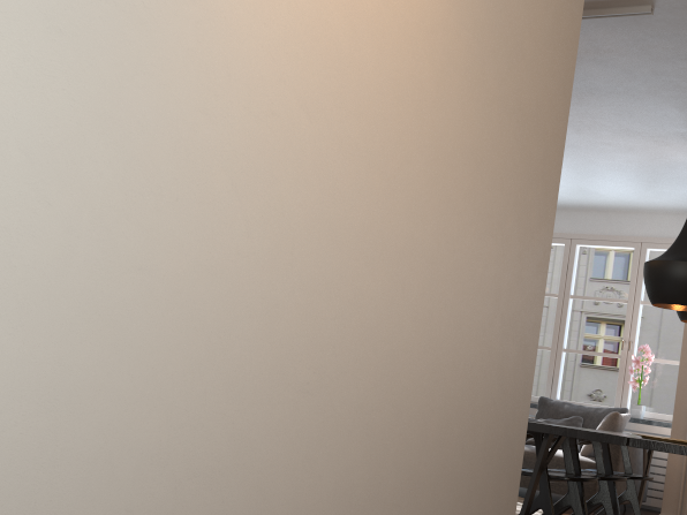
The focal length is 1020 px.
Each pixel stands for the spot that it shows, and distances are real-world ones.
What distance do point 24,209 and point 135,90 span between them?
0.35 meters

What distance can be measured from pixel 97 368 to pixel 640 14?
4068 mm

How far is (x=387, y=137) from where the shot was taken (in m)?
2.75

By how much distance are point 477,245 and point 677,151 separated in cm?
486

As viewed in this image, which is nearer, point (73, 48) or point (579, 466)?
point (73, 48)

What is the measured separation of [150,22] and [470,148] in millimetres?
1466

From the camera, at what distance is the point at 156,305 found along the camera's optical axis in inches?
78.8

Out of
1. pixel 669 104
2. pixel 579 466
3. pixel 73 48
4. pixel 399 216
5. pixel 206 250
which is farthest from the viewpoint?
pixel 669 104

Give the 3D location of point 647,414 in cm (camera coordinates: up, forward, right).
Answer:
(-146, 946, 282)

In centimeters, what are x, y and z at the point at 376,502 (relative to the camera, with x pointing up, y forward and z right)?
(-69, 282, 9)

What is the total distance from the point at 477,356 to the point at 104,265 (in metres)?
1.75

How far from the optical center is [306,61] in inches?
94.4

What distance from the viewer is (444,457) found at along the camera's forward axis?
125 inches

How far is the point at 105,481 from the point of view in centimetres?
191

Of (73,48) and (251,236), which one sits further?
(251,236)

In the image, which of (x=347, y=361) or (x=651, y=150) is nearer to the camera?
(x=347, y=361)

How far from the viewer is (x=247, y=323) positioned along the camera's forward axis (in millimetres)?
2260

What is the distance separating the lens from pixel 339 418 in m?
2.62

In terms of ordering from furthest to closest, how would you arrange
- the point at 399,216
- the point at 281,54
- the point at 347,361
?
1. the point at 399,216
2. the point at 347,361
3. the point at 281,54

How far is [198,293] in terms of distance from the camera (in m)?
2.11

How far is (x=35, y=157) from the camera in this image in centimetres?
172

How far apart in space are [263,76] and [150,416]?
30.9 inches

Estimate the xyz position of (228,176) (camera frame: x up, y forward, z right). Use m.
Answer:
(0.17, 2.17, -0.24)
